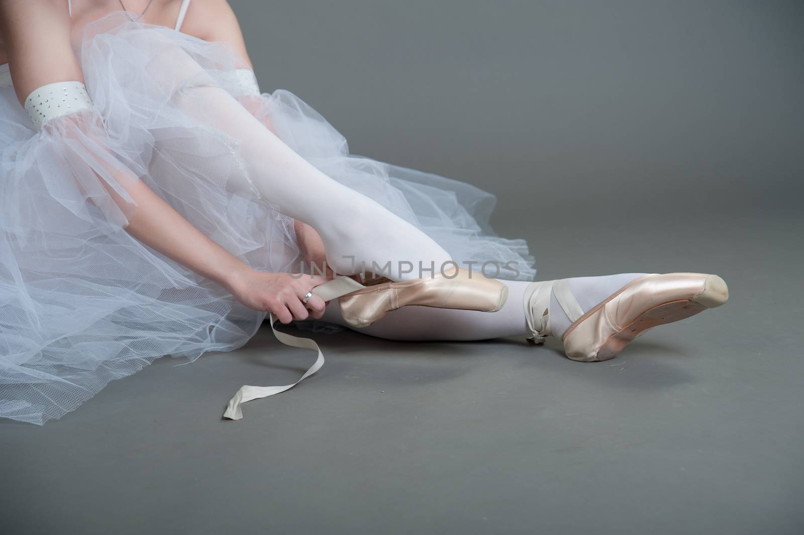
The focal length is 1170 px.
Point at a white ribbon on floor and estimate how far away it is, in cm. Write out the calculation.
Pixel: (293, 341)
Endpoints: (235, 418), (350, 279)
Size in the image = √((350 - 235)² + (418 - 279)²) = 180 px
Physical size ≈ 25.4 cm
Depth = focal length × physical size / size in the image = 1170 × 25.4 / 180 = 165.1 cm
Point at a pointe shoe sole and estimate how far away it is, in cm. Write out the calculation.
Pixel: (649, 318)
Endpoints: (567, 352), (727, 288)
Size in the image = √((727 - 567)² + (352 - 288)²) = 172 px
Physical size ≈ 23.1 cm
Depth = focal length × physical size / size in the image = 1170 × 23.1 / 172 = 157.1 cm
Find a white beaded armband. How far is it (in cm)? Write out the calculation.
Pixel: (56, 101)
Endpoints: (25, 110), (86, 92)
Size in the image = √((86 - 25)² + (110 - 92)²) = 64 px
Physical size ≈ 8.7 cm
Depth = focal length × physical size / size in the image = 1170 × 8.7 / 64 = 159.0 cm
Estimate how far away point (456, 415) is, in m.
1.46
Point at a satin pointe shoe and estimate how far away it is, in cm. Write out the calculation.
Pixel: (621, 310)
Endpoints: (530, 328), (727, 291)
Size in the image = √((727 - 530)² + (328 - 291)²) = 200 px
Physical size ≈ 27.1 cm
Depth = focal length × physical size / size in the image = 1170 × 27.1 / 200 = 158.5 cm
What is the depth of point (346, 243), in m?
1.61
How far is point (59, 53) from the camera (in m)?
1.60
